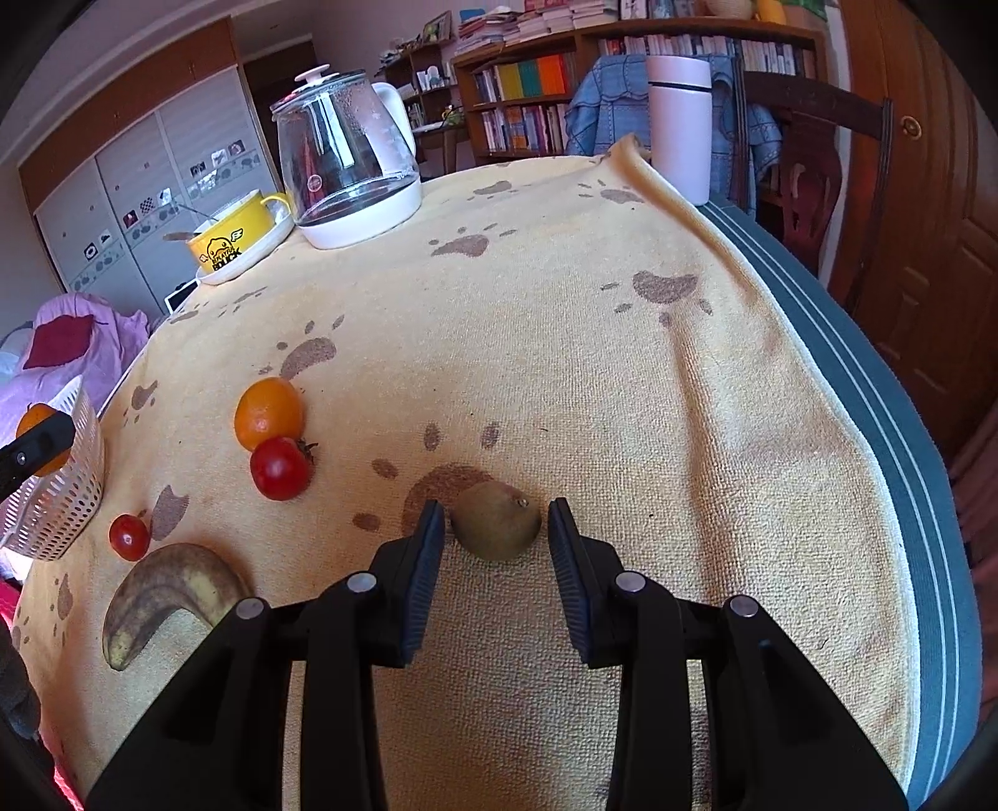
**Question:** Seen from the camera, does reaching the orange fruit at (272, 409) from its left put the hand between the pale pink tumbler and the orange fruit at (272, 409)?
**Answer:** no

**Question:** After rotating the image a quarter turn to the left, would the small red fruit at (279, 463) sit above or below the kiwi?
**Answer:** below

**Question:** Which side of the kiwi, right or left from the camera's view, can a gripper come in from sideways with no risk of bumping the orange fruit at (272, 409)?
**Answer:** right

**Question:** Quick one: tapping the pale pink tumbler to move it farther from the small red fruit at (279, 463). left or right side, as seen in the image?
**Answer:** left

**Question:** If someone wrongly assumed the orange fruit at (272, 409) and the kiwi were equally far from the camera, would they underestimate or overestimate how big the orange fruit at (272, 409) is compared with the kiwi?
**Answer:** underestimate

**Question:** If the rule is 'grab the pale pink tumbler unless it is farther from the camera than the orange fruit at (272, 409)', should the pale pink tumbler be grabbed?
**Answer:** no

